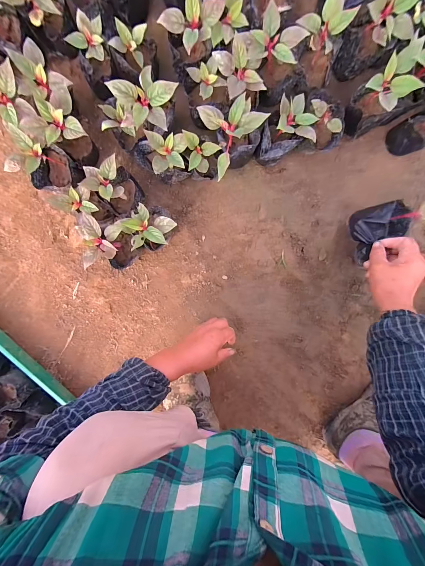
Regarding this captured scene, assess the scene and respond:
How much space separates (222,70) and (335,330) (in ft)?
1.757

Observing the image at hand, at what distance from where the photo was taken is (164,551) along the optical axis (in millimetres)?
157

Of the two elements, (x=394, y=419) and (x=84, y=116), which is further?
(x=84, y=116)

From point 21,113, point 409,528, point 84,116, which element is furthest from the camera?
point 84,116

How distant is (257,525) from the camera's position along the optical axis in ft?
0.583

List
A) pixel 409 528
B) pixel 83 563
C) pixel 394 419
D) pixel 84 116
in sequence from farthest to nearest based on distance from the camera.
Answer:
pixel 84 116
pixel 394 419
pixel 409 528
pixel 83 563

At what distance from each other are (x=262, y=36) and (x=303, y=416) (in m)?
0.731

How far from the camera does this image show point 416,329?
14.06 inches

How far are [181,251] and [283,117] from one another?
292 millimetres

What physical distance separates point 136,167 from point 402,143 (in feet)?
1.687

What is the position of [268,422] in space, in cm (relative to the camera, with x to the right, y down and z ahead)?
(13.1, 32.5, 57.5)

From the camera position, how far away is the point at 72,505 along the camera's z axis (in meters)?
0.169

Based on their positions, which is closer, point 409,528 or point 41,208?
point 409,528

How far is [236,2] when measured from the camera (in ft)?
1.237

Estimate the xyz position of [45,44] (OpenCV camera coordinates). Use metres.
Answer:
(-0.305, -0.435, 0.449)

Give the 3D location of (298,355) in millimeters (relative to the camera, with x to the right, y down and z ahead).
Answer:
(195, 166, 561)

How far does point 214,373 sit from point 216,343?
13.5cm

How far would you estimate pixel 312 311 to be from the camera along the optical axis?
1.787ft

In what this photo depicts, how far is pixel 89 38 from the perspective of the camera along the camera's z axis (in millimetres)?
383

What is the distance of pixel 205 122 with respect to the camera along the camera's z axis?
1.242 ft

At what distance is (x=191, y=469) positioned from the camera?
21.8cm

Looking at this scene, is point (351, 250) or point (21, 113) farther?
point (351, 250)

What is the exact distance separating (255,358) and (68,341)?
418 mm
